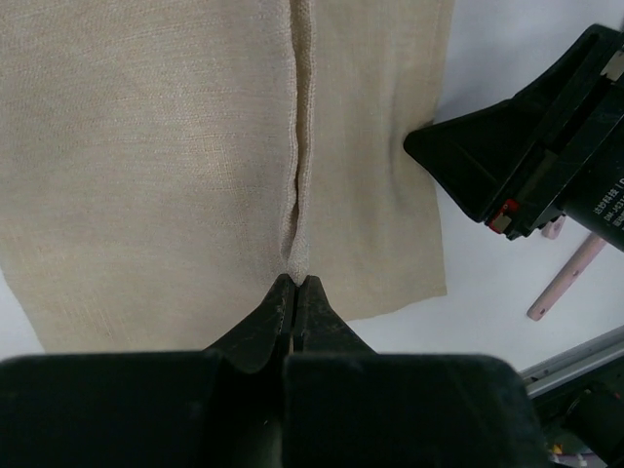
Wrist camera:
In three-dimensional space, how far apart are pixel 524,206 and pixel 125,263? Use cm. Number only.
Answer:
22.2
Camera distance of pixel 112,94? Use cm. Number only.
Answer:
18.9
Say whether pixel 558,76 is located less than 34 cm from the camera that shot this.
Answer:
Yes.
